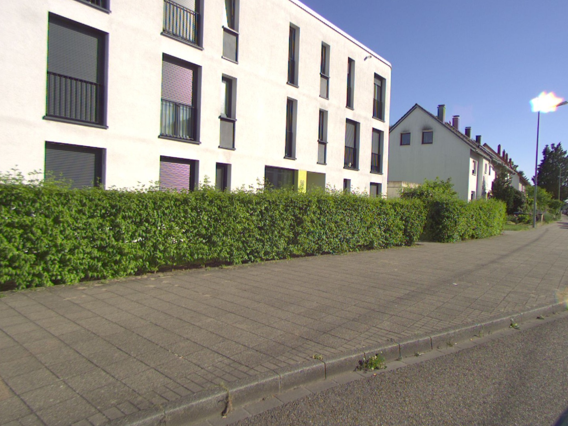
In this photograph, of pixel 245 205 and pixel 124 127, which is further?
pixel 124 127

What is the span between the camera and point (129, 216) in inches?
252

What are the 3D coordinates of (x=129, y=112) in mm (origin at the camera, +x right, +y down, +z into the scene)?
(-4148, -2587, 10306)

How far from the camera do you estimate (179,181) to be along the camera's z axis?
1185cm

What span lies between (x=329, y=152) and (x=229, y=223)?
1083cm

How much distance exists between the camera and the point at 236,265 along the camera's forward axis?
305 inches

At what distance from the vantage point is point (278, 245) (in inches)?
355

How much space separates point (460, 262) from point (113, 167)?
8.90 m

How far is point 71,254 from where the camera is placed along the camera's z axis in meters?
5.73

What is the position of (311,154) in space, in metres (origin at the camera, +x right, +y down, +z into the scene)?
(1.19, -2.43, 16.73)

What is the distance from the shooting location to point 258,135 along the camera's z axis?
14.1 m

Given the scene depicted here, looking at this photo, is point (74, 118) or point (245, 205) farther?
point (74, 118)

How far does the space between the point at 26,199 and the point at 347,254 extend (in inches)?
272

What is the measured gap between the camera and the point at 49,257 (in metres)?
5.63

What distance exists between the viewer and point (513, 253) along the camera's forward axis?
37.6ft

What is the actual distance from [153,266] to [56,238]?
69.6 inches

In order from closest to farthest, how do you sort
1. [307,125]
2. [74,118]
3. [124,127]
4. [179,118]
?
[74,118]
[124,127]
[179,118]
[307,125]

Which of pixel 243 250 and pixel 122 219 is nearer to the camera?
pixel 122 219

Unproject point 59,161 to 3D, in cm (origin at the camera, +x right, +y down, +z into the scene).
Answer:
(-539, -119, 919)

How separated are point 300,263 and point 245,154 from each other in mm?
6525

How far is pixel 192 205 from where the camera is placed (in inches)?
289

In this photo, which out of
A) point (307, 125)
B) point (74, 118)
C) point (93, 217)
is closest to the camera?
point (93, 217)

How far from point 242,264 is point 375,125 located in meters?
15.3
